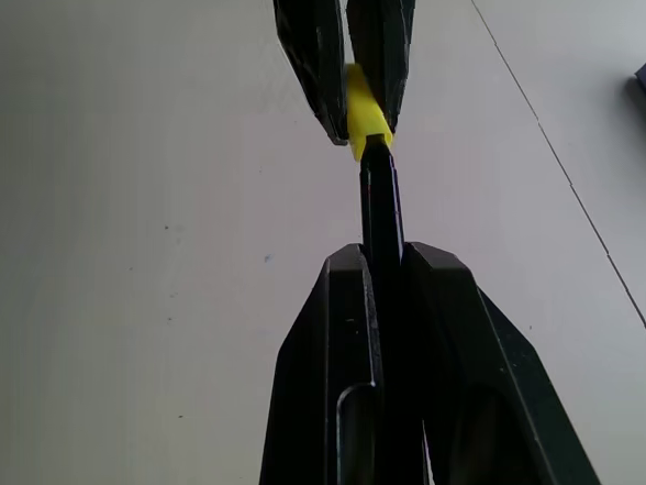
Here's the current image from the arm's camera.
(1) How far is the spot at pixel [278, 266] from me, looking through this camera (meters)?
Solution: 0.219
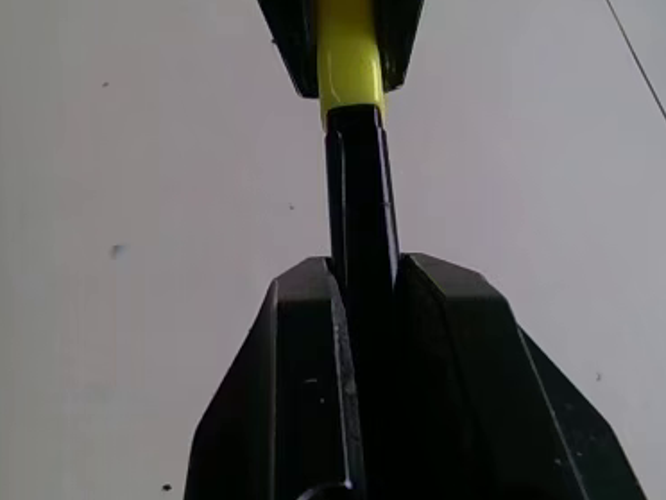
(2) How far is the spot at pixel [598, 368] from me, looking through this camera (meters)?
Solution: 0.221
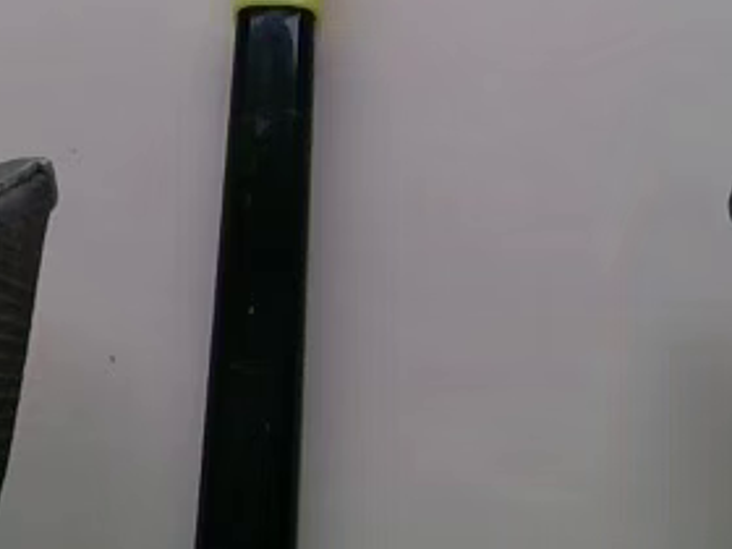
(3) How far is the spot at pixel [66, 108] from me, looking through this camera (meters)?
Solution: 0.120
